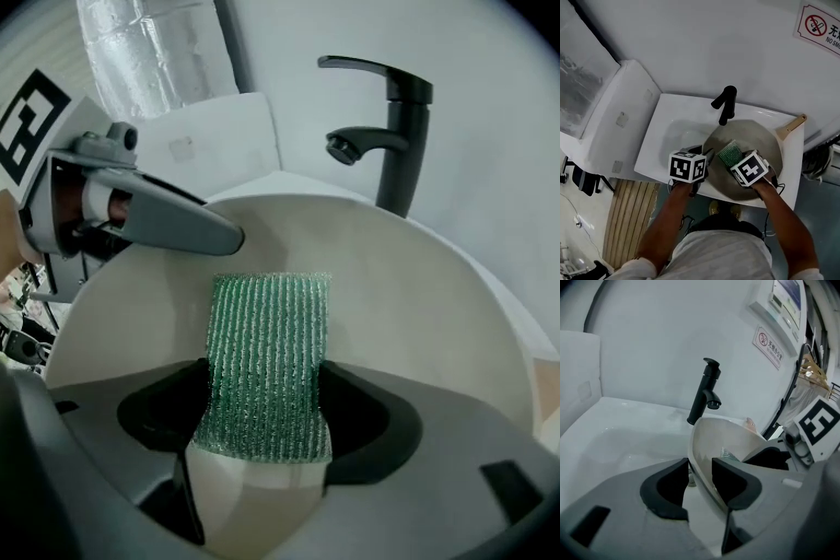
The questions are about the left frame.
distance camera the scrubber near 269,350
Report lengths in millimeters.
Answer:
About 87 mm
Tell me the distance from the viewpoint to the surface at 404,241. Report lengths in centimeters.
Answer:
About 13.3 cm
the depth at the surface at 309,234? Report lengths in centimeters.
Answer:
About 15.2 cm
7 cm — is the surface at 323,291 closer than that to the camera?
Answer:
No
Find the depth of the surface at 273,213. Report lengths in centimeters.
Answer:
About 13.8 cm
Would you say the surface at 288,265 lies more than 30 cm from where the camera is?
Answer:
No
